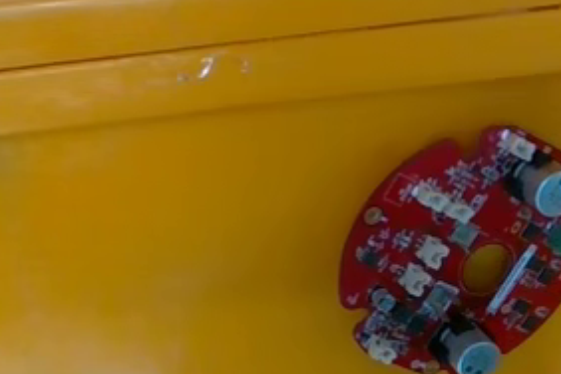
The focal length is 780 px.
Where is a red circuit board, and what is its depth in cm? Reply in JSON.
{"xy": [408, 253], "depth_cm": 25.8}
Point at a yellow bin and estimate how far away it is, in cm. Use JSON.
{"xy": [68, 40], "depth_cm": 18.1}
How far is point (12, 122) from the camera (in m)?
0.188
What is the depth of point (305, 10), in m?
0.181
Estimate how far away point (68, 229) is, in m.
0.264
